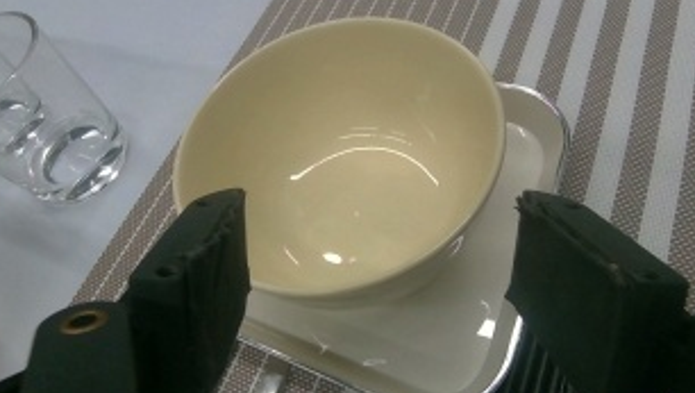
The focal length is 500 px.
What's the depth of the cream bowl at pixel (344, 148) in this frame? Its depth is about 235 millimetres.
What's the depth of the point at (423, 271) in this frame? Its depth is about 157 millimetres.
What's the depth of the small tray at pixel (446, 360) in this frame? Its depth is about 195 millimetres.
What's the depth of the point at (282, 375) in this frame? Its depth is about 207 millimetres.
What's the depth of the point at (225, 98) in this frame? Its depth is about 205 millimetres.
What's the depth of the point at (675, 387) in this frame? Its depth is about 68 millimetres.
